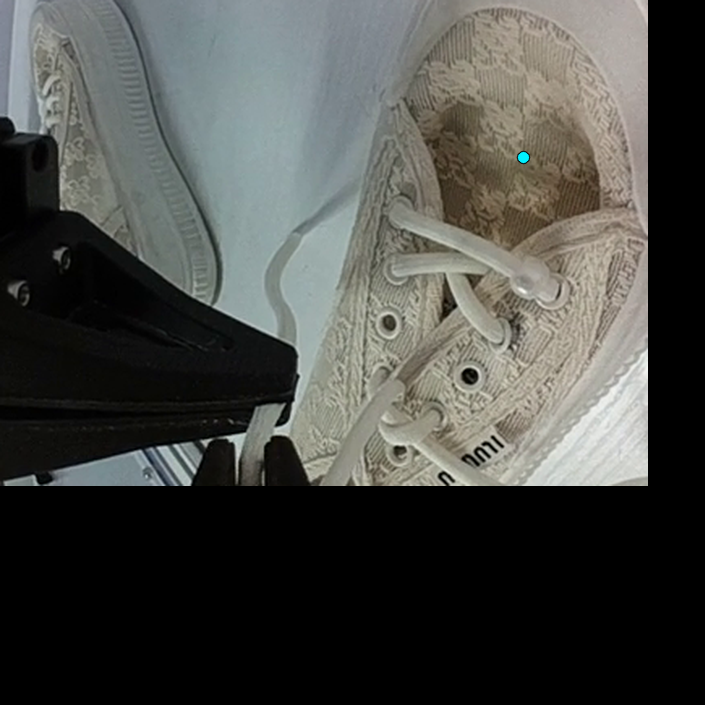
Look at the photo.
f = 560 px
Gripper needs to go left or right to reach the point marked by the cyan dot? right
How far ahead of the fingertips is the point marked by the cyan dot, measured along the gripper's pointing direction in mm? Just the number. 60
